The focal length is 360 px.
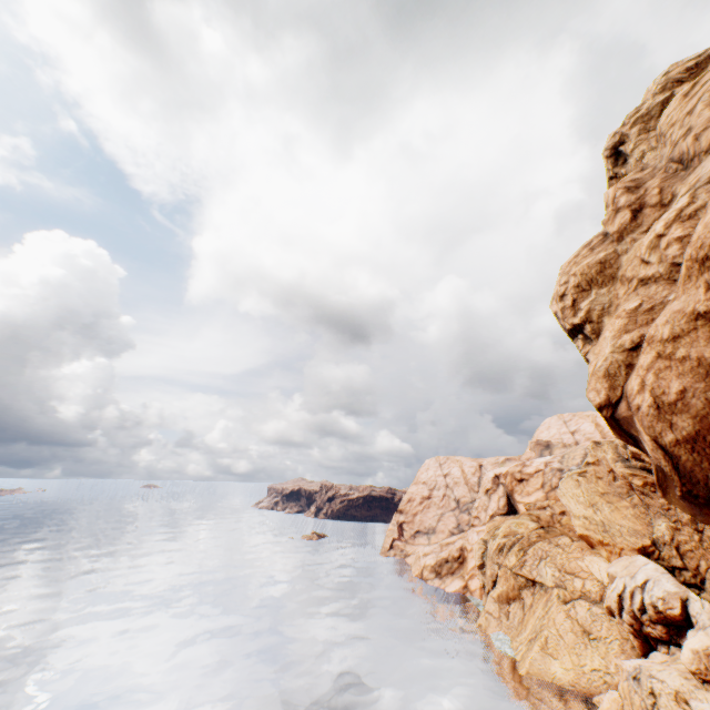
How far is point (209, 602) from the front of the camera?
201 ft

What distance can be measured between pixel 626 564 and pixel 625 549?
15.4ft

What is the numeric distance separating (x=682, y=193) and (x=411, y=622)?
66.2m

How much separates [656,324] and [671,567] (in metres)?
53.1

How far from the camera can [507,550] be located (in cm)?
6016

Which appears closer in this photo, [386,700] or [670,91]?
[670,91]

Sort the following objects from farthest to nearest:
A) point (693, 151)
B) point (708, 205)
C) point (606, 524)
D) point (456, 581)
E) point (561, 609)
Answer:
point (456, 581)
point (606, 524)
point (561, 609)
point (693, 151)
point (708, 205)

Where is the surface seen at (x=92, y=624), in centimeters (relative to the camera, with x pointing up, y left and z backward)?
(-3931, 3834, -5188)

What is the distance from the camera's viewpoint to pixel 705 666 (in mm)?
29891

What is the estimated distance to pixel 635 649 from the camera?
40.8 meters

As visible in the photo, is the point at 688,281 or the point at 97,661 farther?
the point at 97,661

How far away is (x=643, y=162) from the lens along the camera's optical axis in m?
13.0

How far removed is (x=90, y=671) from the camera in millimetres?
40344

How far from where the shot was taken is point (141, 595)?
209ft

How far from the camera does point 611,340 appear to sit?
895 cm

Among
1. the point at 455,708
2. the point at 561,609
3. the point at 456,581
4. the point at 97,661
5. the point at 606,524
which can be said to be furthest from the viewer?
the point at 456,581

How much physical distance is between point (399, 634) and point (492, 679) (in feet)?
47.5

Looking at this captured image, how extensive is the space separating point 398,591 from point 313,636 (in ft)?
82.4

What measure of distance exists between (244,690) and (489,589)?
41.1 meters

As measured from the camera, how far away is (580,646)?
43.0m

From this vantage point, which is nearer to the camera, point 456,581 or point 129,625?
point 129,625

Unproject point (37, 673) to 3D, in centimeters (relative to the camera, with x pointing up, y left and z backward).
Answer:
(-3554, 3542, -3956)

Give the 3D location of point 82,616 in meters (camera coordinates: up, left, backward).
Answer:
(-40.04, 41.74, -54.41)
